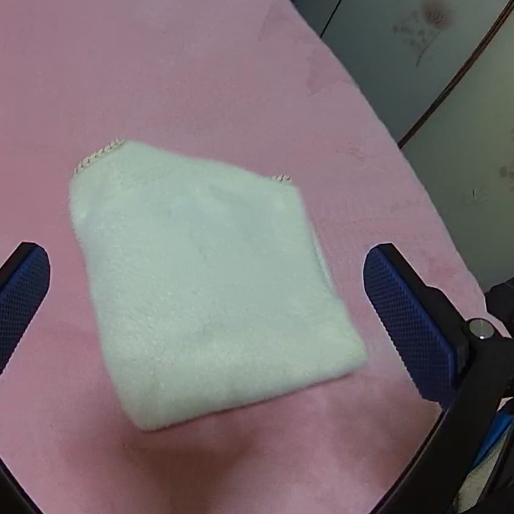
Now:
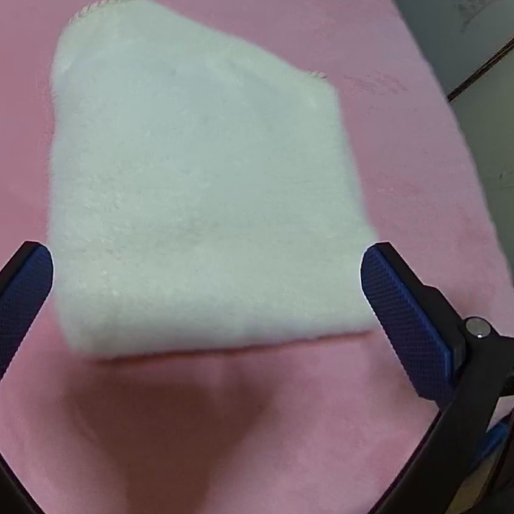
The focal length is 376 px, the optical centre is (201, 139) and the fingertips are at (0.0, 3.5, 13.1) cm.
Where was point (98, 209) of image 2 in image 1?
[138, 331]
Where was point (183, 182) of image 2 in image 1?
[194, 300]
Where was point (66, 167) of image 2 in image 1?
[107, 303]
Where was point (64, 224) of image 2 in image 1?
[115, 343]
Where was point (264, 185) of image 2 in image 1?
[251, 285]
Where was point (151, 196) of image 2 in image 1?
[171, 311]
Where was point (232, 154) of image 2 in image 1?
[223, 267]
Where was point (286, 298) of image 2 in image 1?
[280, 365]
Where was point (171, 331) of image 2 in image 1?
[203, 401]
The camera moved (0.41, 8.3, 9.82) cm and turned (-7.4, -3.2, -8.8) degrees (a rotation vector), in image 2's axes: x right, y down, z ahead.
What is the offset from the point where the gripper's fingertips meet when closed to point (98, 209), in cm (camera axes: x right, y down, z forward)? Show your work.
In image 1: (138, 331)
Lens distortion: too large to triangulate
Depth ≈ 28.3 cm
Right of the camera ≈ -8.1 cm
Down from the camera ≈ 5.5 cm
Offset = (right, down, depth) − fingertips = (-8.1, 5.5, 28.3) − (0.0, 3.5, 13.1) = (-8.1, 2.0, 15.2) cm
Between the fingers? no
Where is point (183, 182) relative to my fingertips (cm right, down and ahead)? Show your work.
In image 1: (194, 300)
Lens distortion: too large to triangulate
Depth ≈ 31.6 cm
Right of the camera = (x − centre x) × depth ÷ focal length = (183 − 201) × 31.6 ÷ 376 = -1.5 cm
Down from the camera = (y − centre y) × depth ÷ focal length = (182 − 139) × 31.6 ÷ 376 = 3.6 cm
Offset = (right, down, depth) − fingertips = (-1.5, 3.6, 31.6) − (0.0, 3.5, 13.1) = (-1.5, 0.1, 18.5) cm
Between the fingers? no
